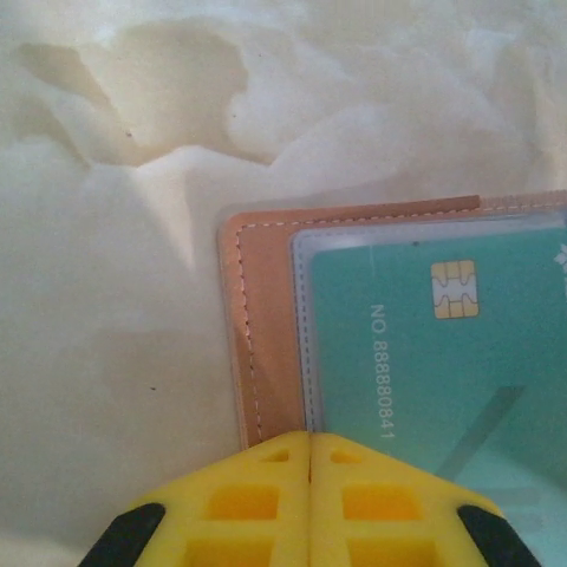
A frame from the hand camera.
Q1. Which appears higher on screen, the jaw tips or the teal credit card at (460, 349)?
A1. the teal credit card at (460, 349)

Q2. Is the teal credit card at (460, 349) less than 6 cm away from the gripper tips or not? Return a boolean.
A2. true

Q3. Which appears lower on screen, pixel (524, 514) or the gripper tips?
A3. pixel (524, 514)

